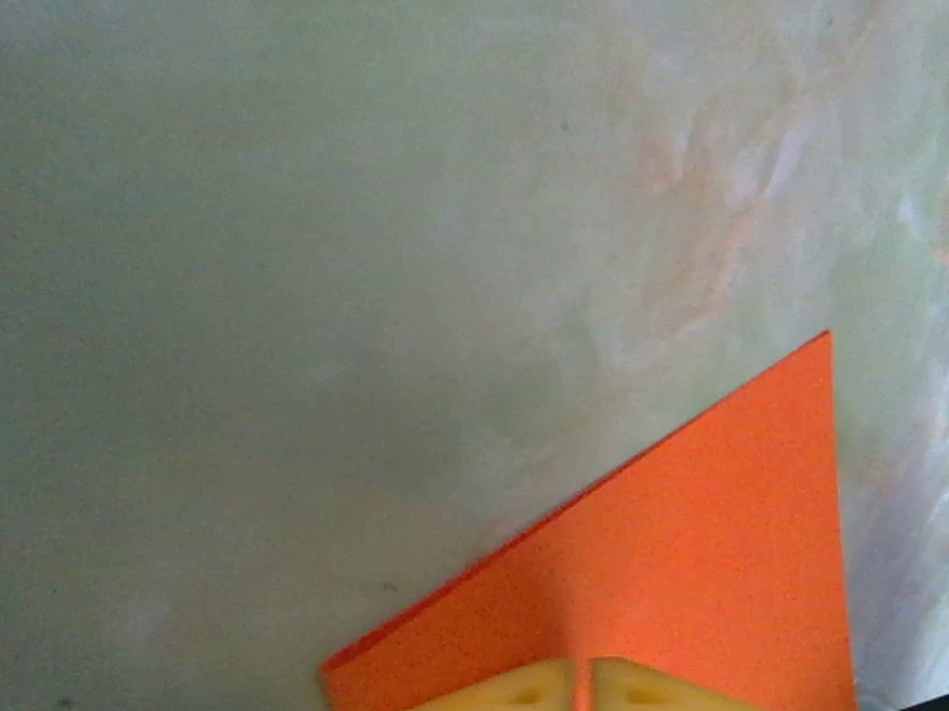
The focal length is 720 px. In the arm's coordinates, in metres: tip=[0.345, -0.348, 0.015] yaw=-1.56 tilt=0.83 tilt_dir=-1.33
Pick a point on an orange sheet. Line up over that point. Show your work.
Orange sheet: pixel (695, 566)
Going straight down, the gripper lands at: (579, 647)
Error right in the picture: about 0.026 m
Error up in the picture: about 0.002 m
Picture right, in the arm's axes = (cos(yaw), sin(yaw)) = (cos(-1.56), sin(-1.56)) = (0.011, -1.000)
Picture up, in the arm's axes = (-sin(yaw), cos(yaw)) = (1.000, 0.011)
Move = error right * picture right + error up * picture up = 0.026 * (0.011, -1.000) + 0.002 * (1.000, 0.011) = (0.002, -0.026) m
Target = tip + move = (0.345, -0.348) + (0.002, -0.026) = (0.347, -0.374) m
Distance to move = sqrt(0.002^2 + (-0.026)^2) = 0.026 m
Lined up to begin with (within 0.02 m)? 0.026 >= 0.02, so no
